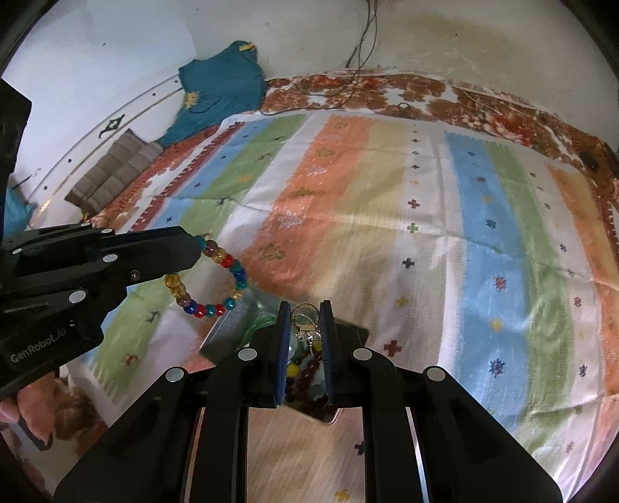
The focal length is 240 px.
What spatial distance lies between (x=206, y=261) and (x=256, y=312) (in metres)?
0.13

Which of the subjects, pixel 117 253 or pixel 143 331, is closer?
pixel 117 253

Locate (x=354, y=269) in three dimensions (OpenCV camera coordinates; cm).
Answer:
(5.8, 2.1, 30.0)

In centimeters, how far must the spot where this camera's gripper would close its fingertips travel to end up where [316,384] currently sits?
13.3

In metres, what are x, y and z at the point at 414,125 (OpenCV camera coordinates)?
(0.275, -0.332, 0.513)

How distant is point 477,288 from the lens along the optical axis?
0.24 meters

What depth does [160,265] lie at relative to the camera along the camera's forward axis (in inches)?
3.58

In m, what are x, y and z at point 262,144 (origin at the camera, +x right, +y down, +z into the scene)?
(-0.117, -0.270, 0.543)

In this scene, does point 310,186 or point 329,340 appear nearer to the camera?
point 329,340

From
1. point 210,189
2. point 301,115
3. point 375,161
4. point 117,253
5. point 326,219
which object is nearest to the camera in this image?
point 117,253

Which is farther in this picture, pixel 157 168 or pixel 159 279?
pixel 157 168

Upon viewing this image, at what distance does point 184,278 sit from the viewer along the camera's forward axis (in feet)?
1.07

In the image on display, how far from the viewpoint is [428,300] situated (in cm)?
25.2

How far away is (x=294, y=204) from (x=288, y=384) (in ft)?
0.90

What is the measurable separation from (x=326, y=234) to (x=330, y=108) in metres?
0.51

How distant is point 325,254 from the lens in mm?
322

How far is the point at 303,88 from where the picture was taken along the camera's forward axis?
74.7 cm

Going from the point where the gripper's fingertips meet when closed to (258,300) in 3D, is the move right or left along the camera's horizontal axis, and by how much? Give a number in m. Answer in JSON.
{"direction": "left", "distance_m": 0.057}

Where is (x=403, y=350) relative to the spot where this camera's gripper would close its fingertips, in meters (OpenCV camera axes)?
(0.099, 0.067, 0.095)

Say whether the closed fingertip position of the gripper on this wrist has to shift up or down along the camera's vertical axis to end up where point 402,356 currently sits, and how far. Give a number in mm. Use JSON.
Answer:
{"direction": "down", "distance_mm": 73}

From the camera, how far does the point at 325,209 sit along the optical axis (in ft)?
1.22

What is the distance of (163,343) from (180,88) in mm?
1154

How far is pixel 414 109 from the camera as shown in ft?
1.85

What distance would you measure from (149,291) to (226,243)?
0.508 ft

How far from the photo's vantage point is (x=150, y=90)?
697 mm

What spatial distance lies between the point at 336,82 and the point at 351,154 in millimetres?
518

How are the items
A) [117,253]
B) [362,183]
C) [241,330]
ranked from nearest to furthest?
[117,253] → [241,330] → [362,183]
